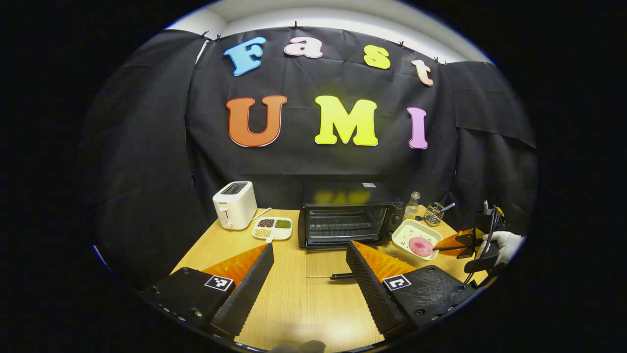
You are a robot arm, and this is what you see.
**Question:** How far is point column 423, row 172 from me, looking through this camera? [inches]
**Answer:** From the lens, point column 423, row 172 is about 30.9 in away.

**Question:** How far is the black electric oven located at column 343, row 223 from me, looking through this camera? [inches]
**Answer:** Looking through the camera, the black electric oven located at column 343, row 223 is about 21.4 in away.

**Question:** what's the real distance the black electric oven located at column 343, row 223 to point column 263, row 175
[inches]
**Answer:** Going straight from the black electric oven located at column 343, row 223 to point column 263, row 175 covers 17.6 in.

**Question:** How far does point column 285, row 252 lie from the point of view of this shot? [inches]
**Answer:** The range from the camera to point column 285, row 252 is 17.4 in.

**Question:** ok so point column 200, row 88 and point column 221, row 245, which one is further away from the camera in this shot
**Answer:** Between point column 200, row 88 and point column 221, row 245, the object deeper in the scene is point column 200, row 88.

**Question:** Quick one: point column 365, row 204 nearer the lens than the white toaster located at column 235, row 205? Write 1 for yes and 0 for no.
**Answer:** 1

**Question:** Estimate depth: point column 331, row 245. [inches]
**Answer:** Point column 331, row 245 appears at a camera distance of 17.7 in.

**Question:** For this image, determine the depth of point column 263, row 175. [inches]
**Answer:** Point column 263, row 175 lies at roughly 28.9 in from the camera.

